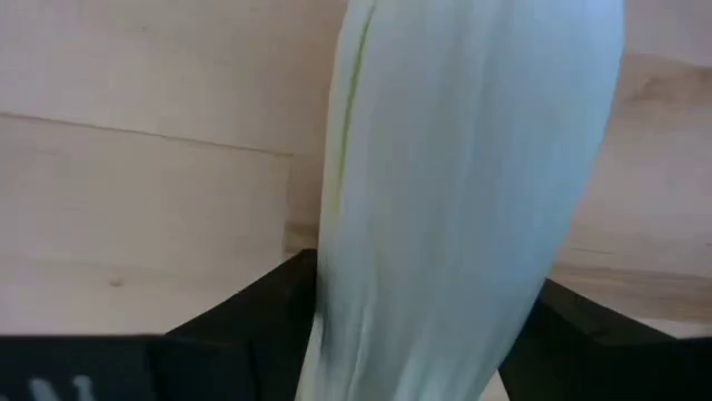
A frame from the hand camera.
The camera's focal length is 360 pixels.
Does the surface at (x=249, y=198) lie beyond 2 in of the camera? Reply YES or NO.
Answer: YES.
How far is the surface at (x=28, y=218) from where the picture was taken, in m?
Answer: 0.102 m.
